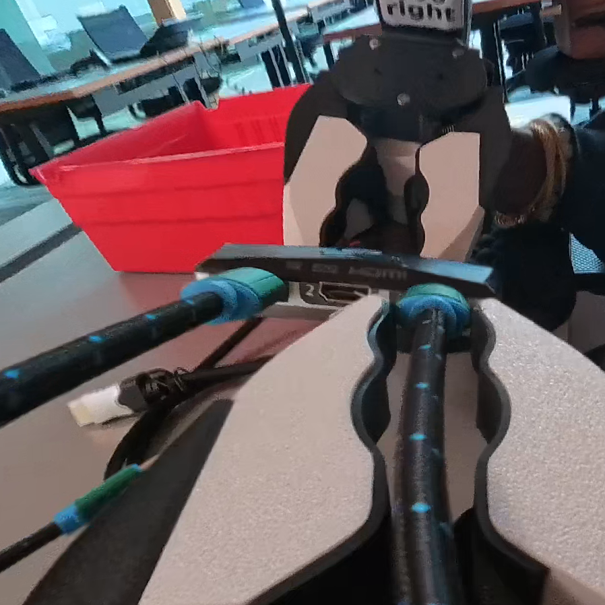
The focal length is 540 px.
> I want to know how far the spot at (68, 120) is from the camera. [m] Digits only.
3.213
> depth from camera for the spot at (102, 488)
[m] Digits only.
0.169
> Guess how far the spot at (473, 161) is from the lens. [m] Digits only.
0.226
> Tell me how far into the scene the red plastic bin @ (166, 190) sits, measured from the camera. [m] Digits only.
0.459
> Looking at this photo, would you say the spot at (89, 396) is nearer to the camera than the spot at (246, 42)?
yep
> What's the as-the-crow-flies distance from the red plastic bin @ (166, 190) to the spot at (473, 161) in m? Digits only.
0.289
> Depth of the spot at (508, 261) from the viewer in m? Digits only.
0.323
